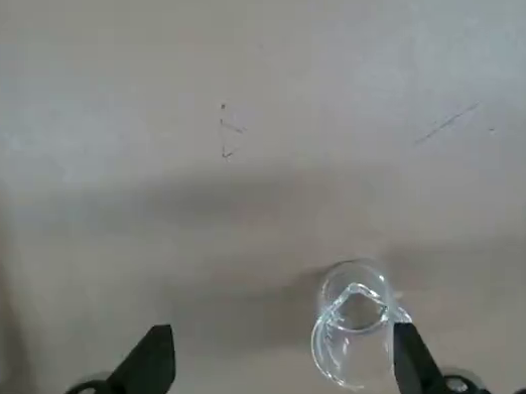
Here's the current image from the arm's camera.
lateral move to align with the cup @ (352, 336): 4 cm right
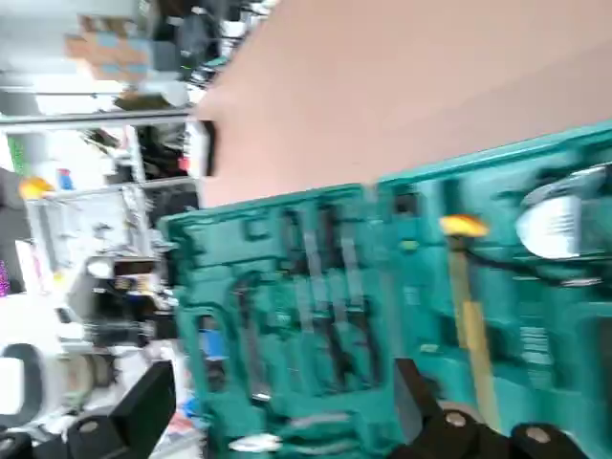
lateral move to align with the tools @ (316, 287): 2 cm right
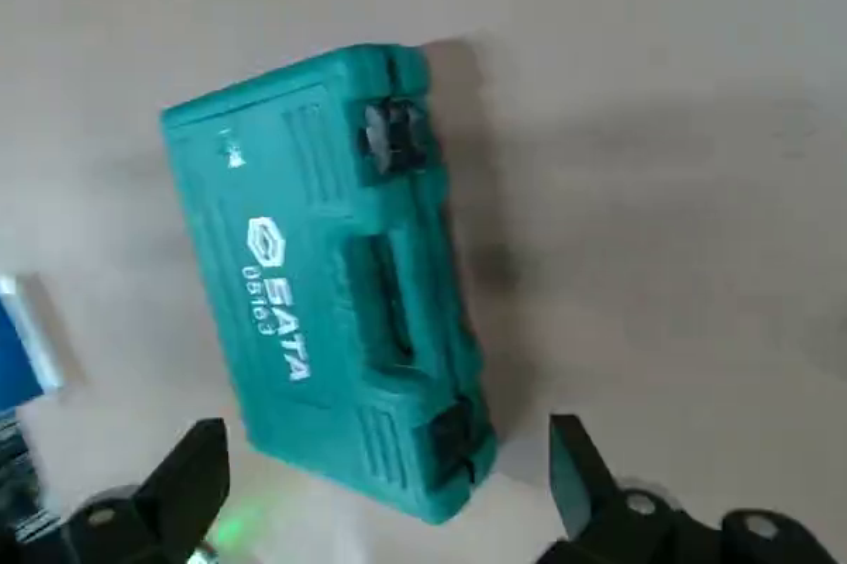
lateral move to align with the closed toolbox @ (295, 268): 9 cm left
